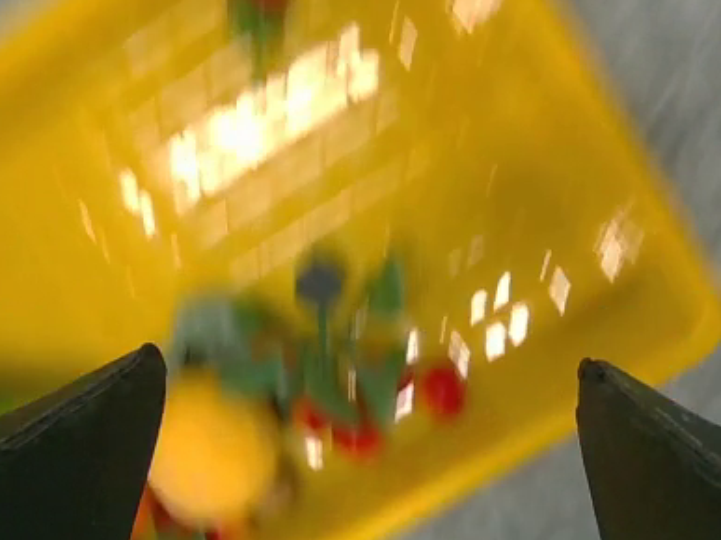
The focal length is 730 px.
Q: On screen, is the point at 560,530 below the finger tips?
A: Yes.
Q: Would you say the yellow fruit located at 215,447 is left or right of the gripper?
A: For the yellow fruit located at 215,447, it's left.
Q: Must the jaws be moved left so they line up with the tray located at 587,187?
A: No.
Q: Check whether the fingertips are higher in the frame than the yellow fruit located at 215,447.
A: Yes.
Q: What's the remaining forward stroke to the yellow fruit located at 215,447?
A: 5.6 centimeters or so.
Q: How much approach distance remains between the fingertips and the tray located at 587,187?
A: 15.9 centimeters from the fingertips.
